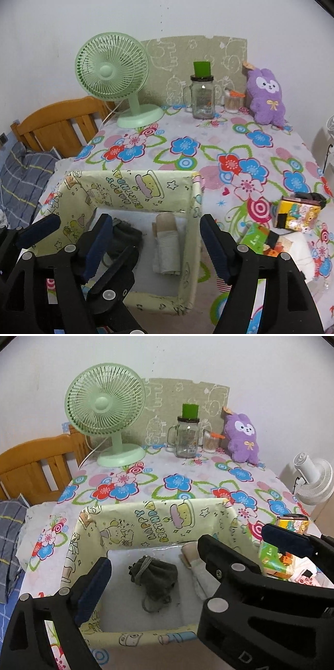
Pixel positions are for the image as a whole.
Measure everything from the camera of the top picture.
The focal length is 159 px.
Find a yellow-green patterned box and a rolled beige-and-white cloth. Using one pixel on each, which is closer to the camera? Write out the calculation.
Yellow-green patterned box: at (131, 190), depth ≈ 22.1 cm
Rolled beige-and-white cloth: at (166, 244), depth ≈ 19.8 cm
Compare the depths: 19.8 < 22.1
Closer: rolled beige-and-white cloth
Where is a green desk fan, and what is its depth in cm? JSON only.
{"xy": [116, 77], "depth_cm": 34.8}
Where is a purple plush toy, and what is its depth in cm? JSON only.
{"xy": [267, 97], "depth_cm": 36.2}
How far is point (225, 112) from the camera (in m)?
0.49
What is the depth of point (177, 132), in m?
0.44
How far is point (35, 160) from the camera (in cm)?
78.1
